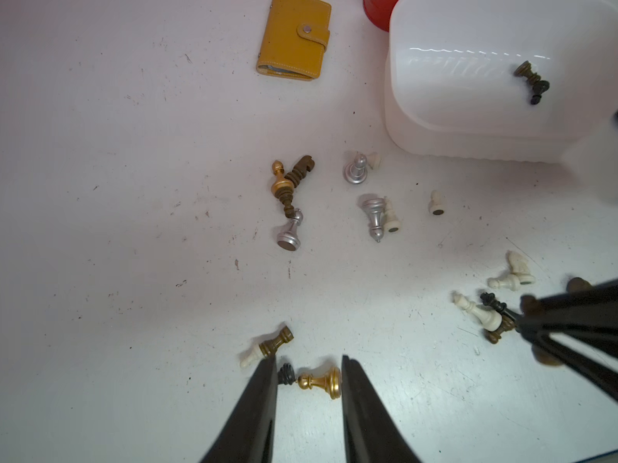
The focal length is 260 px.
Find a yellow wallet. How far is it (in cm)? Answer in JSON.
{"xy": [296, 32], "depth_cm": 31.9}
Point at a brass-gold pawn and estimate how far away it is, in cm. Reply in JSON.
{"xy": [329, 381], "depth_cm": 23.4}
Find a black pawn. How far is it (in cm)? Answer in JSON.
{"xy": [286, 375], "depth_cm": 23.5}
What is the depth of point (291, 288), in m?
0.267
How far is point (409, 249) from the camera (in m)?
0.275
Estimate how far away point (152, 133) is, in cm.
30.9
